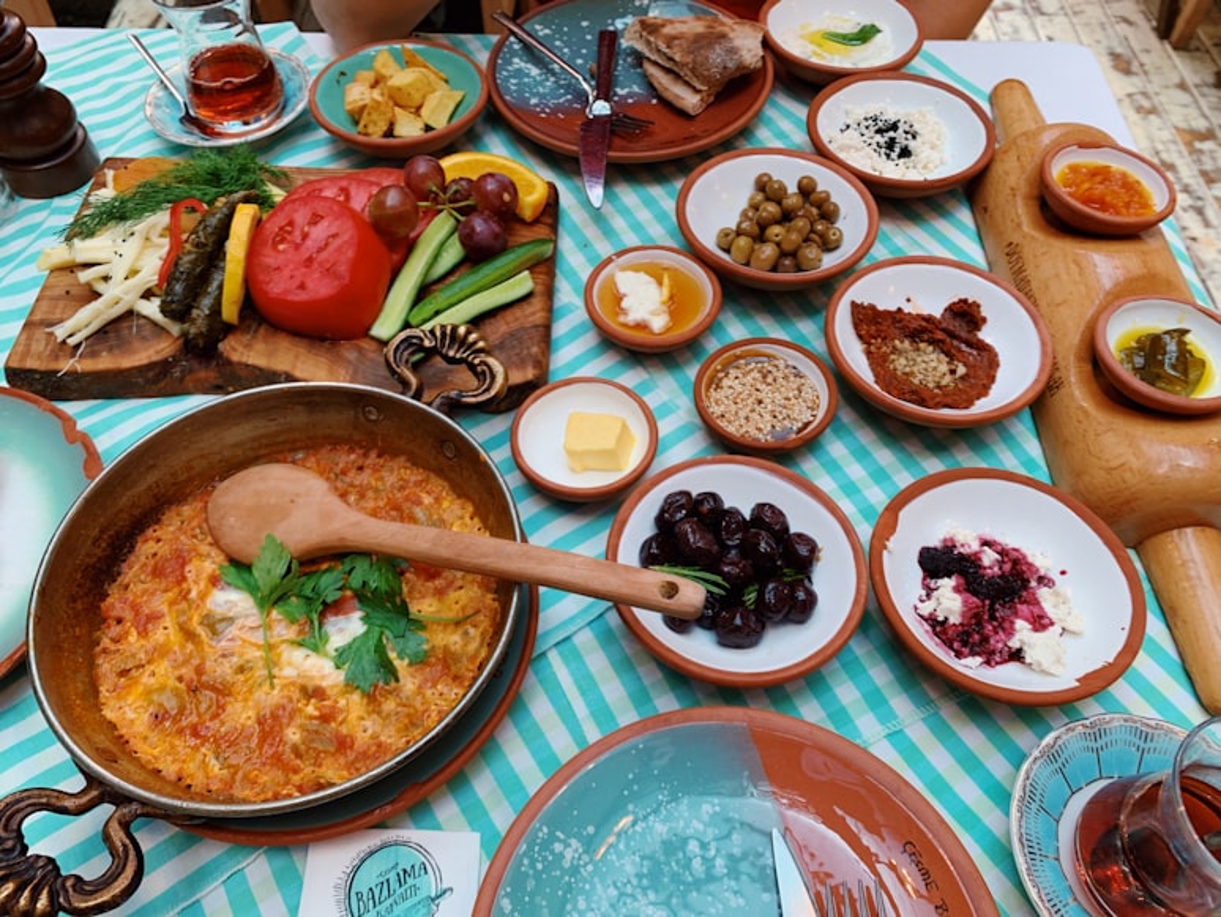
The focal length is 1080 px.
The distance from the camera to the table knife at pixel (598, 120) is 76 cm.
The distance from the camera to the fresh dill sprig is 70 cm.
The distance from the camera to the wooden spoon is 52 cm.
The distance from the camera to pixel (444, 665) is 51 cm.
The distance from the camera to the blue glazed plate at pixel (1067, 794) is 48 cm.
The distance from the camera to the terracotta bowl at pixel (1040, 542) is 57 cm.
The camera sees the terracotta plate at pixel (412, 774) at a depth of 48 cm.
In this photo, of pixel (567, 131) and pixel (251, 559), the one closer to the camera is pixel (251, 559).
